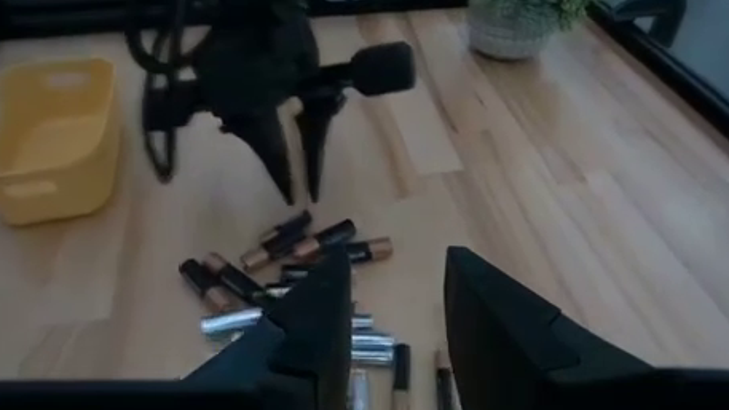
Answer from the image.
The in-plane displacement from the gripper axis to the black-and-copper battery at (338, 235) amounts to 0.011 meters left and 0.109 meters down.
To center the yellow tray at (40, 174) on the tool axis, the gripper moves 0.215 meters left and 0.063 meters down.
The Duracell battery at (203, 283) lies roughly 0.254 meters from the fingertips.
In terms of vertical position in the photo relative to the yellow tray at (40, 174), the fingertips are further down.
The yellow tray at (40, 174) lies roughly 0.327 meters from the fingertips.
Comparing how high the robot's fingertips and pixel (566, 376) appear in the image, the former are higher.
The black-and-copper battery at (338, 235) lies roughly 0.264 meters from the fingertips.
